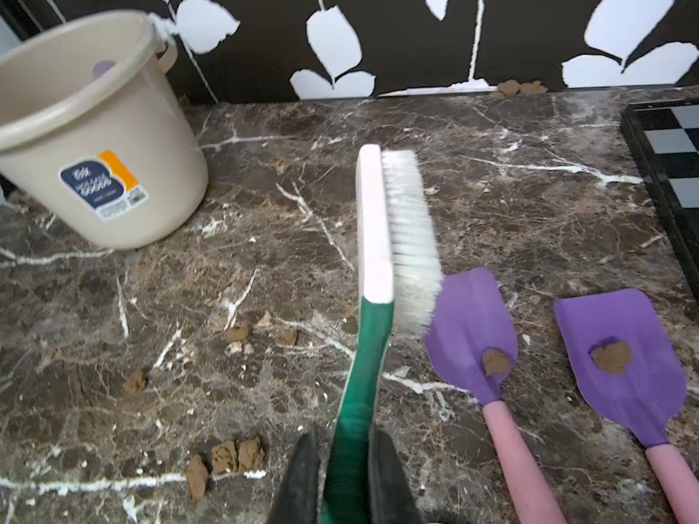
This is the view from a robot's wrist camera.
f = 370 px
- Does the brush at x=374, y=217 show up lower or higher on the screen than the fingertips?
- higher
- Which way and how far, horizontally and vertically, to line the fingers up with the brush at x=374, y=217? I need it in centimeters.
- 1 cm to the right and 3 cm up
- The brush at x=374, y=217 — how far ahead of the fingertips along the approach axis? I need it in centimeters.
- 6 cm
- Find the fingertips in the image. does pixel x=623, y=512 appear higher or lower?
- lower
